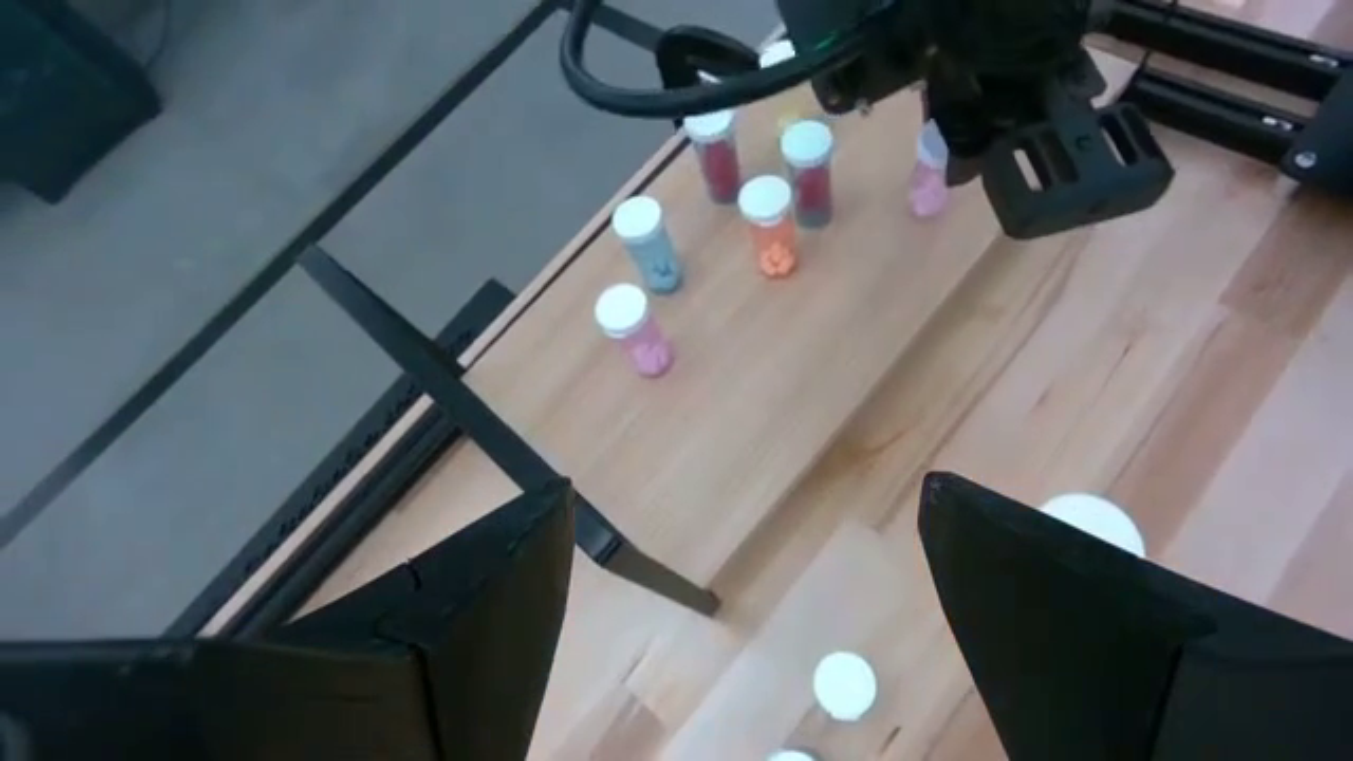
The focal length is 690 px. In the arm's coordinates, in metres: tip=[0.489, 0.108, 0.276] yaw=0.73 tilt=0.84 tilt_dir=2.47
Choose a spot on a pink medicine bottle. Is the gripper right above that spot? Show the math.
Pink medicine bottle: at (626, 324)
Spot straight below the gripper: (806, 665)
Offset right in the picture: about -0.071 m
Offset up in the picture: about 0.147 m
Picture right, in the arm's axes = (cos(yaw), sin(yaw)) = (cos(0.73), sin(0.73)) = (0.745, 0.667)
Picture up, in the arm's axes = (-sin(yaw), cos(yaw)) = (-0.667, 0.745)
Move = offset right * picture right + offset up * picture up = -0.071 * (0.745, 0.667) + 0.147 * (-0.667, 0.745) = (-0.151, 0.062) m
New position = tip + move = (0.489, 0.108) + (-0.151, 0.062) = (0.338, 0.170) m
Length of the move = sqrt((-0.151)^2 + 0.062^2) = 0.163 m
Lined up (within 0.02 m)? 0.163 >= 0.02, so no
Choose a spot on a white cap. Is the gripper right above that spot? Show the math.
White cap: at (764, 197)
Spot straight below the gripper: (806, 665)
Offset right in the picture: about 0.000 m
Offset up in the picture: about 0.209 m
Picture right, in the arm's axes = (cos(yaw), sin(yaw)) = (cos(0.73), sin(0.73)) = (0.745, 0.667)
Picture up, in the arm's axes = (-sin(yaw), cos(yaw)) = (-0.667, 0.745)
Move = offset right * picture right + offset up * picture up = 0.000 * (0.745, 0.667) + 0.209 * (-0.667, 0.745) = (-0.139, 0.156) m
New position = tip + move = (0.489, 0.108) + (-0.139, 0.156) = (0.350, 0.264) m
Length of the move = sqrt((-0.139)^2 + 0.156^2) = 0.209 m
Lined up (within 0.02 m)? 0.209 >= 0.02, so no
